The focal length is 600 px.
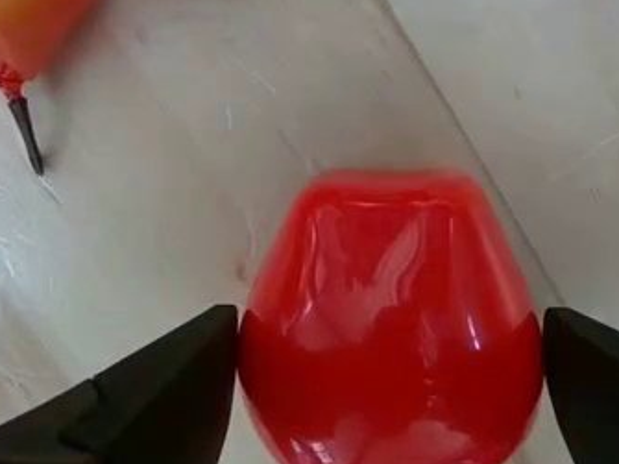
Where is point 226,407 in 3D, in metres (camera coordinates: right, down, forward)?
(-0.013, 0.029, 0.099)

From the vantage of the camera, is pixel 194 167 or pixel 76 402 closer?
pixel 76 402

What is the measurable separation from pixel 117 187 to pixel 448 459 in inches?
3.01

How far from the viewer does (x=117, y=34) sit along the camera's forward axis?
4.24 inches

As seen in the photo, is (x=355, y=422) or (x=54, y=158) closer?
(x=355, y=422)

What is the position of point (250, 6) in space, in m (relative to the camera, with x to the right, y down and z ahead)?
(-0.010, -0.039, 0.104)

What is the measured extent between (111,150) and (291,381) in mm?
55

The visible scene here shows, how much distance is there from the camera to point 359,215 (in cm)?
9.3

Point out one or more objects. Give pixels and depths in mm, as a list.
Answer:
- glossy red fruit (390,337): 92 mm

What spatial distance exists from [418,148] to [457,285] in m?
0.03

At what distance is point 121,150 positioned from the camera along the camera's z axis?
0.373ft

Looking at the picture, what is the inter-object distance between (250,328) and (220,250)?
0.071ft

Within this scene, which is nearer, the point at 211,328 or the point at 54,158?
the point at 211,328

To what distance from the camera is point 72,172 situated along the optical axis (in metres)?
0.12

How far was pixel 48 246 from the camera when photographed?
0.396ft

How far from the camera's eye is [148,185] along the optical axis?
0.12 meters

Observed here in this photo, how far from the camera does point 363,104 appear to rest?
0.350ft

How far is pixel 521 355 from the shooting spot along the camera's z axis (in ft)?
0.31
